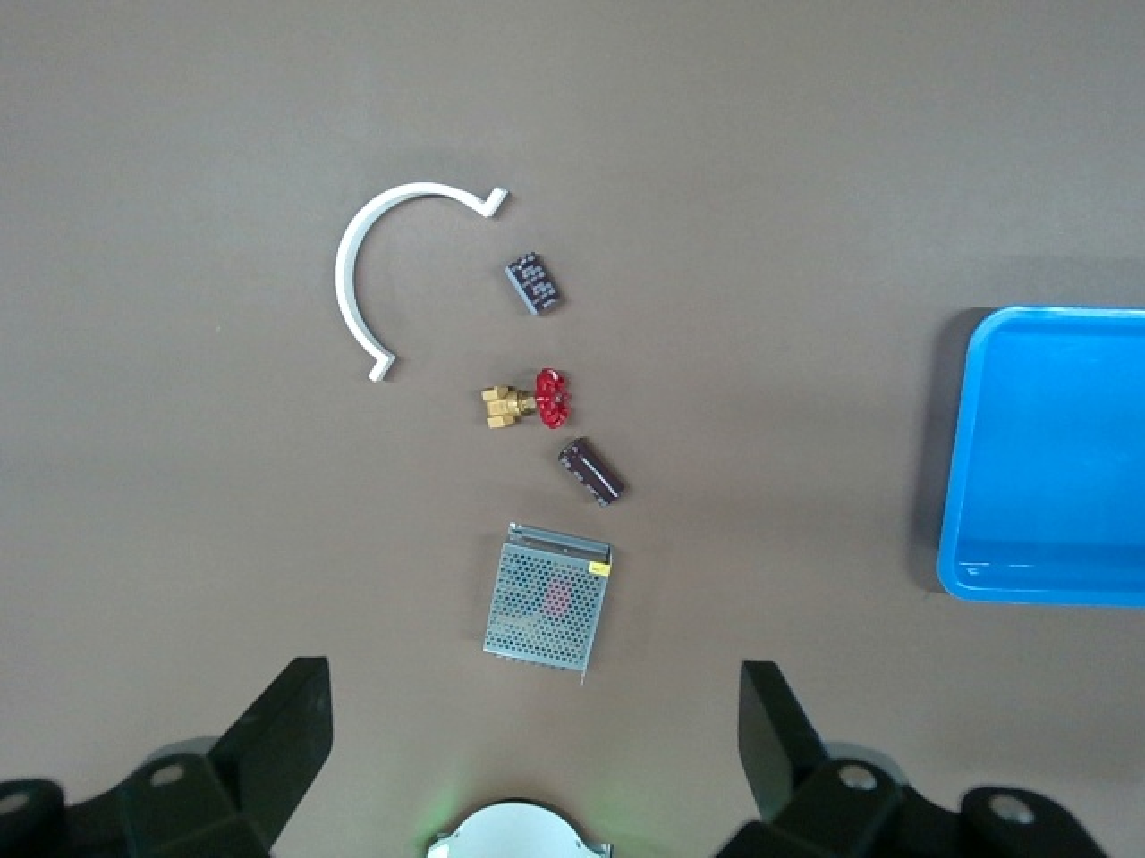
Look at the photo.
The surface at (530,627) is 1.2 inches above the table.
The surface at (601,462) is 0.7 inches above the table.
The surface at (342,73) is 0.0 inches above the table.
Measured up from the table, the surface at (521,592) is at 1.4 inches.
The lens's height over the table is 24.6 inches.
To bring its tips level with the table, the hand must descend 18.8 inches.
